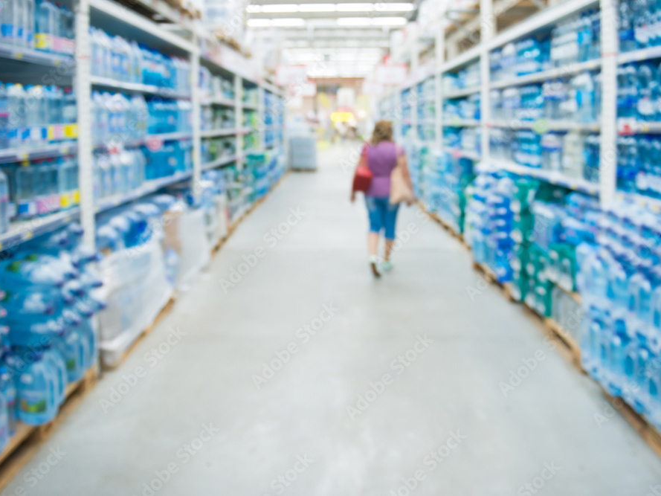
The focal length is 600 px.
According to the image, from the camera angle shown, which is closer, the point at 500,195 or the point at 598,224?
the point at 598,224

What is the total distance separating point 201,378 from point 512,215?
3149mm

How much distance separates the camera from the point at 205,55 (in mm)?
6763

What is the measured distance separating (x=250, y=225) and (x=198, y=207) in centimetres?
297

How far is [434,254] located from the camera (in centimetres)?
709

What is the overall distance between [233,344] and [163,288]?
3.21 ft

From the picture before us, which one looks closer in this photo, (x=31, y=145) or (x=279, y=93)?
(x=31, y=145)

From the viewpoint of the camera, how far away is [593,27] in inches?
165

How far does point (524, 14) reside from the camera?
22.8ft

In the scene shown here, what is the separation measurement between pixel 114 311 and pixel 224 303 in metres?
1.44

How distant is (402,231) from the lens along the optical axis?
866 cm

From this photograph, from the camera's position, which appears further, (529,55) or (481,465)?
(529,55)

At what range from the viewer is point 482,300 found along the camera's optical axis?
17.3 ft

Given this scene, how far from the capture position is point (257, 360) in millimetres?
3979

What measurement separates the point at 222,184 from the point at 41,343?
5118 millimetres

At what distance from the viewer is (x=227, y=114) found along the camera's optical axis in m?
8.82

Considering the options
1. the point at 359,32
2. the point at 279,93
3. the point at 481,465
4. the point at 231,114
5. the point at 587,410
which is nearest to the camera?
the point at 481,465

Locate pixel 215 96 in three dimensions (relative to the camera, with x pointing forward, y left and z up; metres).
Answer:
(7.88, 1.51, 2.00)

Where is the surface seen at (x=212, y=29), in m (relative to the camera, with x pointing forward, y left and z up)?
(7.39, 1.46, 2.71)

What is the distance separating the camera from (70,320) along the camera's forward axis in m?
3.09

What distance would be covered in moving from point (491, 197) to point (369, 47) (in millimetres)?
19473

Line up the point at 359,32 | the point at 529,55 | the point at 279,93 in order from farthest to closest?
the point at 359,32 > the point at 279,93 > the point at 529,55

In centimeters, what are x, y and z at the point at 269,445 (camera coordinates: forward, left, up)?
(291, 30, -97)
